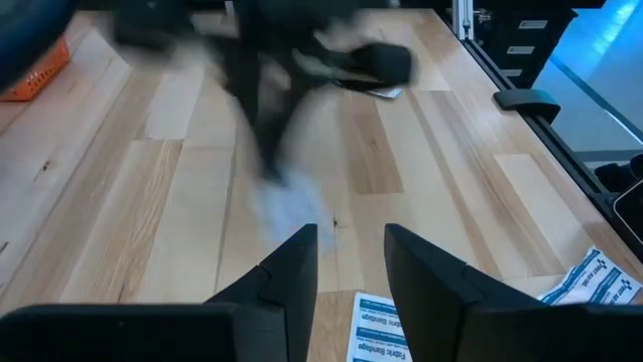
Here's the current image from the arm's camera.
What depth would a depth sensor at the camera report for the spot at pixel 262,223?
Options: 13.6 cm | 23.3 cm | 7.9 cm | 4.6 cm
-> 23.3 cm
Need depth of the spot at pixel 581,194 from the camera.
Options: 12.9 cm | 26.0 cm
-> 26.0 cm
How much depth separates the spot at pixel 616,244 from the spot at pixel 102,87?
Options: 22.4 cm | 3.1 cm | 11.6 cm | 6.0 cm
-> 11.6 cm
